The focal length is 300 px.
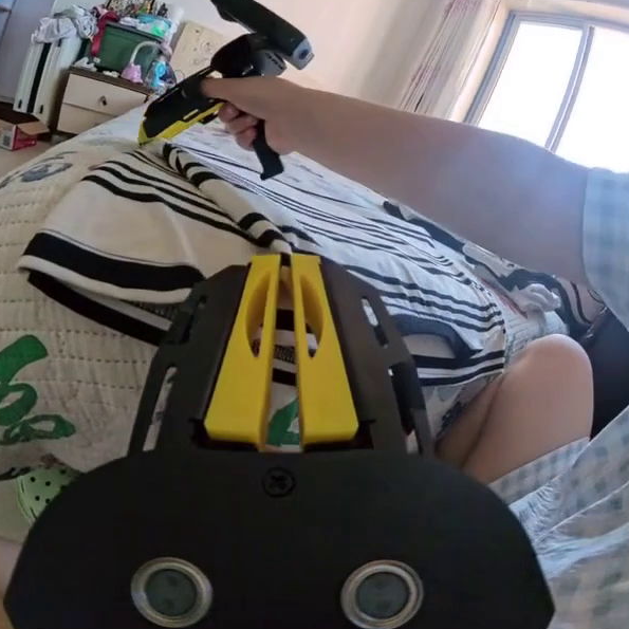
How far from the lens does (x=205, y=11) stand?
1359 millimetres

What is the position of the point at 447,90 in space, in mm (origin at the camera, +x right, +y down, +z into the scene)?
(1197, -1808, 1888)

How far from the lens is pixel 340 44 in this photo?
6.432ft

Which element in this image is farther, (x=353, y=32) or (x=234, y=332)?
(x=353, y=32)

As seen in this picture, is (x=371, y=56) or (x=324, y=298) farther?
(x=371, y=56)

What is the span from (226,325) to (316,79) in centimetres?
293.7

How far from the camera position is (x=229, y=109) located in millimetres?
231

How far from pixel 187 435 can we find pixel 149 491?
1.7 cm

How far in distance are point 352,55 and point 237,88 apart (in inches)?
114.90

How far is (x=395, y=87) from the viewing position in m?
2.347

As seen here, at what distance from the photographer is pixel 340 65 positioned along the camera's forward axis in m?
2.107

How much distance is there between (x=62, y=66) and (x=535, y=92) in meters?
3.487

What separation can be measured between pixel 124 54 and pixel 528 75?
3.143 metres

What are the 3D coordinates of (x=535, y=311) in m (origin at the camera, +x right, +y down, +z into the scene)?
(0.589, 0.021, 0.678)

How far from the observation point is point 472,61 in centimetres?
168.6

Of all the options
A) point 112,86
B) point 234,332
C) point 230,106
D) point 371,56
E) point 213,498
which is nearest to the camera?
point 213,498

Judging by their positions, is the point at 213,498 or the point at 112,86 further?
the point at 112,86

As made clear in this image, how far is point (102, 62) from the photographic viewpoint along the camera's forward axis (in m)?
1.100

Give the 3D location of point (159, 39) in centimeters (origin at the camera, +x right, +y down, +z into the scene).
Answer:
(-101.1, -174.5, 118.6)

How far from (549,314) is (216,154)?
0.934 m

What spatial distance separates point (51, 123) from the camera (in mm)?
1100

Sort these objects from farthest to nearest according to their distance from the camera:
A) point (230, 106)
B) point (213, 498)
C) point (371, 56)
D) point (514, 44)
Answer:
point (371, 56) > point (514, 44) > point (230, 106) > point (213, 498)

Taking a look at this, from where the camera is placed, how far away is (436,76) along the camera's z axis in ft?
6.329
